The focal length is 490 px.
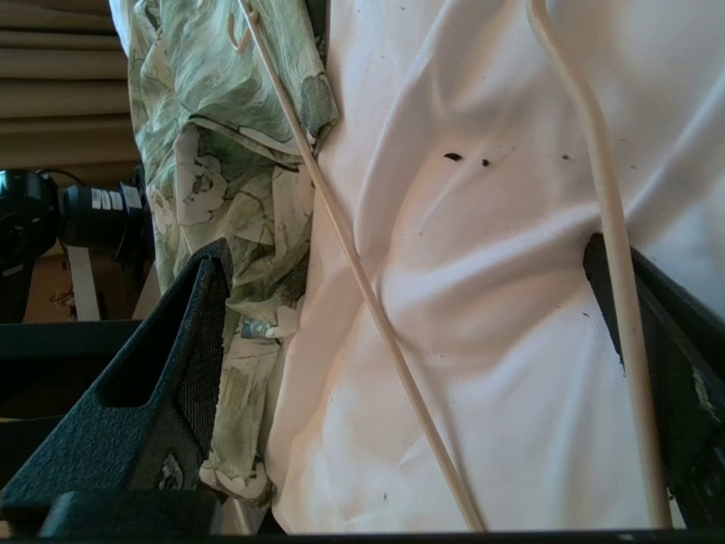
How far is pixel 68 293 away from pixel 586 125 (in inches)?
67.64

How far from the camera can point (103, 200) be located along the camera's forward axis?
66.8cm

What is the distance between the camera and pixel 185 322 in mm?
94

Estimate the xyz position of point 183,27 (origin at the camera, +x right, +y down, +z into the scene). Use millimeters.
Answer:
(-117, -160, 324)

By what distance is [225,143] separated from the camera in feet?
0.717

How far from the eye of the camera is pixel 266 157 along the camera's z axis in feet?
0.701

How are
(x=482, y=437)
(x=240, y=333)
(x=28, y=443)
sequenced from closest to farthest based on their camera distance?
(x=482, y=437), (x=240, y=333), (x=28, y=443)

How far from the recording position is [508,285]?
0.117 metres

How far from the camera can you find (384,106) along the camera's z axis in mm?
150

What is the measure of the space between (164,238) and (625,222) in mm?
390

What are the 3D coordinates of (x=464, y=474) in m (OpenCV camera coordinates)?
(0.031, 0.061, 0.146)

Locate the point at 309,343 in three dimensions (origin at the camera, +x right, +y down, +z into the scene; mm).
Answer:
(-24, 33, 228)

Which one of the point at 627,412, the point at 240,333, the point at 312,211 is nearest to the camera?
the point at 627,412

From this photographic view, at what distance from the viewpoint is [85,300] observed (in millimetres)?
1287

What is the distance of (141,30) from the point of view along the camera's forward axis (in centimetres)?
49.7

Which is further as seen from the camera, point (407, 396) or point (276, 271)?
point (276, 271)

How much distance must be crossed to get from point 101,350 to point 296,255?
34.0 cm

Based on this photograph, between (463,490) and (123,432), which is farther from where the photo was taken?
(463,490)

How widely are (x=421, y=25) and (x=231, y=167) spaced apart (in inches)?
4.68

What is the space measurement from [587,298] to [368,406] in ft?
0.381

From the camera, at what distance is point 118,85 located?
1368mm

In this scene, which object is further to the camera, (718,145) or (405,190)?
(405,190)

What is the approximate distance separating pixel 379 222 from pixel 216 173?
0.316 ft
